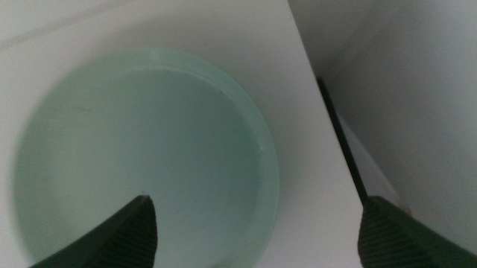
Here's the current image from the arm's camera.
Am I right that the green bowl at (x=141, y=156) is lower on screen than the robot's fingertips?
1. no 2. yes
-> 1. no
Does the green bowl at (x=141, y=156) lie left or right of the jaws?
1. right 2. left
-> 2. left
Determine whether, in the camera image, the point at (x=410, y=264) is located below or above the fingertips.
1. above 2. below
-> 2. below
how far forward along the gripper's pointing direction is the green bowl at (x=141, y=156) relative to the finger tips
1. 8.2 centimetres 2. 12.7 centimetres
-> 2. 12.7 centimetres
